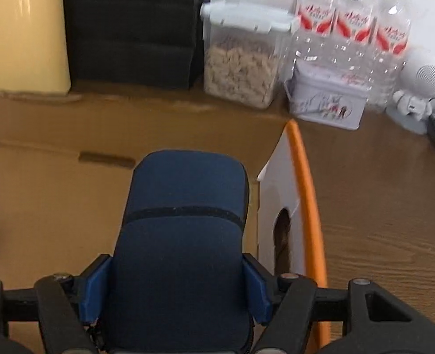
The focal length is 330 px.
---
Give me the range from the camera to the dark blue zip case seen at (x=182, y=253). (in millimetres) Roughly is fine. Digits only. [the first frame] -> 120
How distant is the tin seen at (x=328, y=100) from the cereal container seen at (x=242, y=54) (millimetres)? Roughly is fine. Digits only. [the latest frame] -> 129
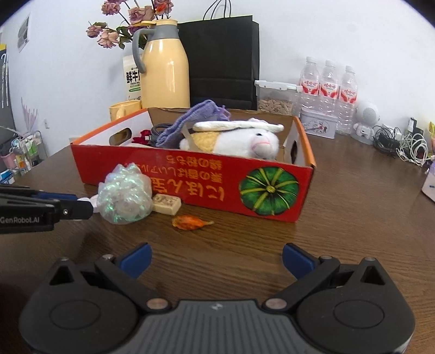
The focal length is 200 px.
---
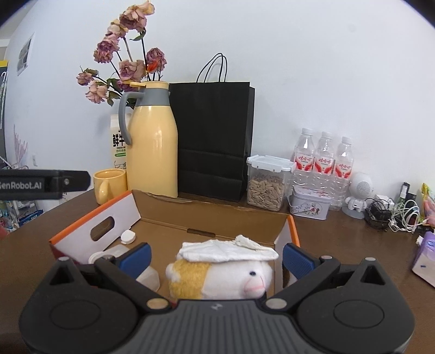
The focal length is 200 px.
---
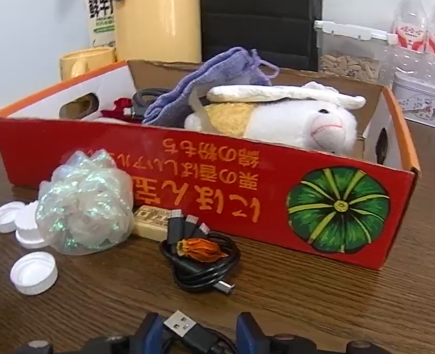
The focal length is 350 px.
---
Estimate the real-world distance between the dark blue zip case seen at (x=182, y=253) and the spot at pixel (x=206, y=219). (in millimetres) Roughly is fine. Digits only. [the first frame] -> 17
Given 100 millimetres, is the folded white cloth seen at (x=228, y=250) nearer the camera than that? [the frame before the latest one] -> no
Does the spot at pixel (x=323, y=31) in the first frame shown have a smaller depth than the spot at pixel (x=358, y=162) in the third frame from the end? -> no
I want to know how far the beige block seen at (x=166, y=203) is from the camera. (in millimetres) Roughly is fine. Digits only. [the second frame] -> 225
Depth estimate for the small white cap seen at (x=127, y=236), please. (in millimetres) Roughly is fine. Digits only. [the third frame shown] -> 348
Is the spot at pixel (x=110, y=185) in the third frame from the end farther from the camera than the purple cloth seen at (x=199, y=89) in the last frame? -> no
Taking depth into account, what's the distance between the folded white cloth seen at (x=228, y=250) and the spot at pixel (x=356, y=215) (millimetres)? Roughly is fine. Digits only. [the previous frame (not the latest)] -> 512
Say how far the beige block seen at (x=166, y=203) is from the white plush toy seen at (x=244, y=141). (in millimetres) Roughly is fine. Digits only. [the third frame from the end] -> 112
